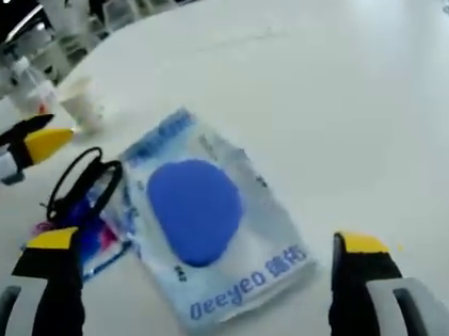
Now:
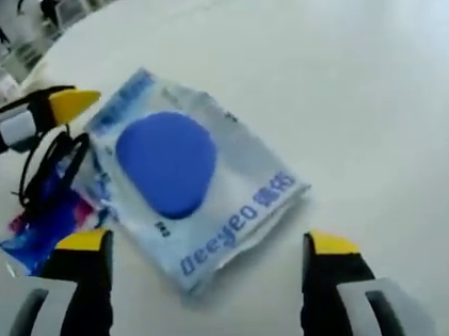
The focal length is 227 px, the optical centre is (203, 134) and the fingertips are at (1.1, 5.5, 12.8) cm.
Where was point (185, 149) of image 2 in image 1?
[213, 204]
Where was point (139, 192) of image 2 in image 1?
[164, 233]
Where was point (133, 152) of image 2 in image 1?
[164, 193]
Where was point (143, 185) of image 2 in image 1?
[169, 229]
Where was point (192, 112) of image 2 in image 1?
[226, 166]
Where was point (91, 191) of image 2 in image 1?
[118, 221]
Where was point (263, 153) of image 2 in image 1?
[284, 224]
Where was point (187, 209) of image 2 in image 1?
[205, 260]
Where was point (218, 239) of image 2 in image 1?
[227, 296]
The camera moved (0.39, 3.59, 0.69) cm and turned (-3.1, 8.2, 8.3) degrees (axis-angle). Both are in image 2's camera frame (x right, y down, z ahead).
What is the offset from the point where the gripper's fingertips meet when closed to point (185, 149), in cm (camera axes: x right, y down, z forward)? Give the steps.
In image 1: (213, 204)
Lens distortion: small
Corrected for the turn = (213, 204) rotated by (3.1, -8.2, -8.3) degrees = (190, 191)
Parallax in y = 191 - 149 = 42 px
Pixels from centre = 191 - 134 = 57 px
Depth = (focal length · move down - pixels from centre · move ahead) / parallax = (227 · 3.59 - 57 · 0.69) / 42 = (814.93 - 39.33) / 42 = 775.6 / 42 = 18.5 cm
Right of the camera = (x - centre x) · depth / focal length = (185 - 203) · 18.5 / 227 = -1.5 cm
Down from the camera = (y - centre y) · depth / focal length = (149 - 134) · 18.5 / 227 = 1.2 cm
From the fingertips = (right, down, depth) - fingertips = (-1.5, 1.2, 18.5) - (1.1, 5.5, 12.8) = (-2.6, -4.3, 5.7) cm
Between the fingers? no
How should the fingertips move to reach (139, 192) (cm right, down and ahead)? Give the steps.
In image 1: (164, 233)
Lens distortion: too large to triangulate
Depth ≈ 17.2 cm
Right of the camera ≈ -5.1 cm
Down from the camera ≈ 4.6 cm
From the fingertips = (right, down, depth) - fingertips = (-5.1, 4.6, 17.2) - (1.1, 5.5, 12.8) = (-6.2, -0.9, 4.4) cm
Between the fingers? no
